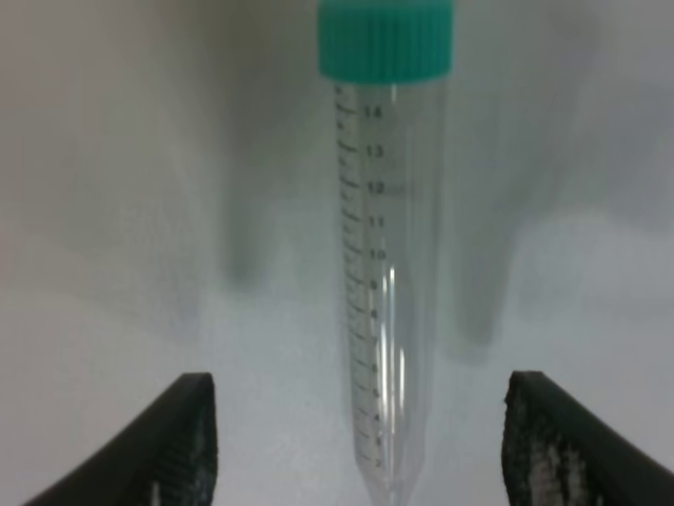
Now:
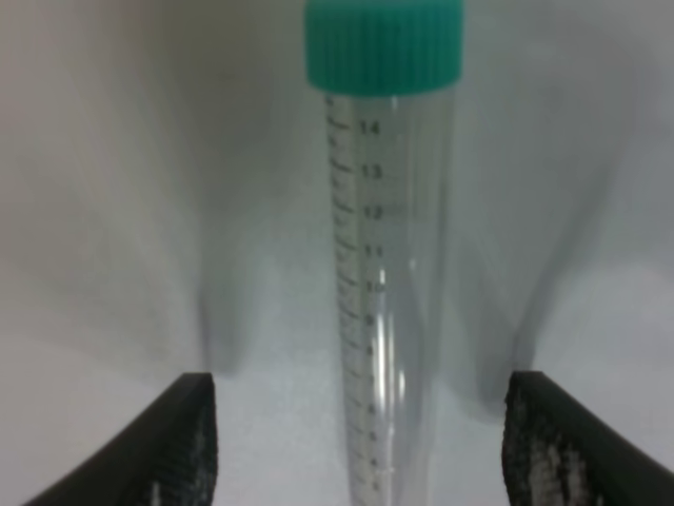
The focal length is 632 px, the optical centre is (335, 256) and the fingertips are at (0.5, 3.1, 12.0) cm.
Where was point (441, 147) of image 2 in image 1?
[437, 133]
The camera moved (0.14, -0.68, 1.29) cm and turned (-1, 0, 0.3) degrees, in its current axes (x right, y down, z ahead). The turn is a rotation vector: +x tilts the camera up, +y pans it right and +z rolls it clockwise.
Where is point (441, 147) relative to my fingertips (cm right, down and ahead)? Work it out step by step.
Same point in image 1: (437, 133)
Lens distortion: small
Corrected for the turn = (437, 133) rotated by (1, 0, -0.3) degrees = (437, 121)
Shift in y = 121 − 147 = -26 px
Pixels from centre = 121 − 256 = -135 px
Depth = (focal length × move down − pixels from centre × move ahead) ÷ shift = (632 × (-0.68) − (-135) × 1.29) ÷ (-26) = (-429.76 − (-174.15)) ÷ (-26) = -255.61 ÷ (-26) = 9.8 cm
Right of the camera = (x − centre x) × depth ÷ focal length = (441 − 335) × 9.8 ÷ 632 = 1.6 cm
Down from the camera = (y − centre y) × depth ÷ focal length = (147 − 256) × 9.8 ÷ 632 = -1.7 cm
Offset = (right, down, depth) − fingertips = (1.6, -1.7, 9.8) − (0.5, 3.1, 12.0) = (1.1, -4.8, -2.2) cm
Between the fingers? no
